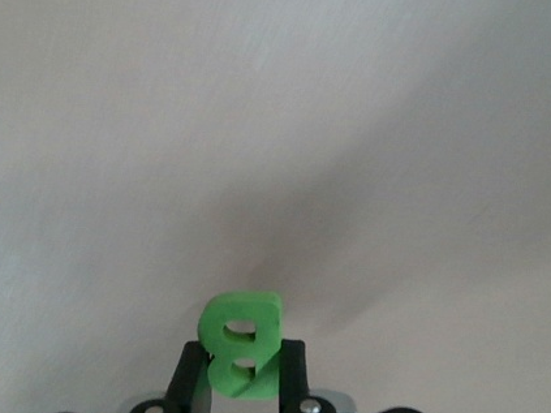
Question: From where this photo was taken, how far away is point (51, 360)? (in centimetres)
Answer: About 18.7 cm from the camera.

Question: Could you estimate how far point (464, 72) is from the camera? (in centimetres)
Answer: I'd estimate 17.5 cm.

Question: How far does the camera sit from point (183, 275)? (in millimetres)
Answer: Close to 183 mm.

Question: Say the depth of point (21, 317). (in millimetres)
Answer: Roughly 183 mm from the viewpoint.

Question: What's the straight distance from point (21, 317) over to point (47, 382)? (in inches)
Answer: Roughly 1.1 in.

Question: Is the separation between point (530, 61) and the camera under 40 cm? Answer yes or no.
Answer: Yes

